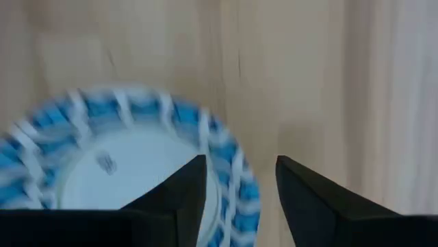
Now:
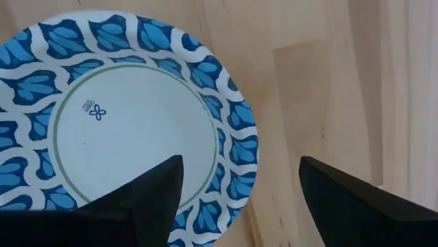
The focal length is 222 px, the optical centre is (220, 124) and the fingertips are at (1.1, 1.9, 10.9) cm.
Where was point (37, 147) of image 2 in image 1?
[43, 197]
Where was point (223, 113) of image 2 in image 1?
[231, 185]
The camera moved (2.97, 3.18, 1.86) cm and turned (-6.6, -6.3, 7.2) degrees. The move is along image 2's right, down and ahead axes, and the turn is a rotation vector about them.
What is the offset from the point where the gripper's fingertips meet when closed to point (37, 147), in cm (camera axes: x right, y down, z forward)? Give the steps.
Match in image 1: (43, 197)
Lens distortion: small
Corrected for the turn = (43, 197) rotated by (6.6, 6.3, -7.2) degrees = (92, 183)
Parallax in x = 92 − 37 = 55 px
Pixels from centre = 92 − 220 = -128 px
Depth = (focal length × move right − pixels from centre × move ahead) / parallax = (222 × 2.97 − (-128) × 1.86) / 55 = (659.34 − (-238.08)) / 55 = 897.42 / 55 = 16.3 cm
Right of the camera ≈ -13.6 cm
Down from the camera ≈ 1.7 cm
From the fingertips = (right, down, depth) − fingertips = (-13.6, 1.7, 16.3) − (1.1, 1.9, 10.9) = (-14.7, -0.2, 5.4) cm
Would the fingertips close on that exact spot? no
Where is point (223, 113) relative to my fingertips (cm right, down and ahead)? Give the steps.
Match in image 1: (231, 185)
Lens distortion: small
Corrected for the turn = (231, 185) rotated by (6.6, 6.3, -7.2) degrees = (261, 156)
Parallax in y = 156 − 113 = 43 px
Pixels from centre = 156 − 124 = 32 px
Depth = (focal length × move down − pixels from centre × move ahead) / parallax = (222 × 3.18 − 32 × 1.86) / 43 = (705.96 − 59.52) / 43 = 646.44 / 43 = 15.0 cm
Right of the camera = (x − centre x) × depth / focal length = (223 − 220) × 15.0 / 222 = 0.2 cm
Down from the camera = (y − centre y) × depth / focal length = (113 − 124) × 15.0 / 222 = -0.7 cm
From the fingertips = (right, down, depth) − fingertips = (0.2, -0.7, 15.0) − (1.1, 1.9, 10.9) = (-0.9, -2.6, 4.1) cm
Would the fingertips close on that exact spot? no
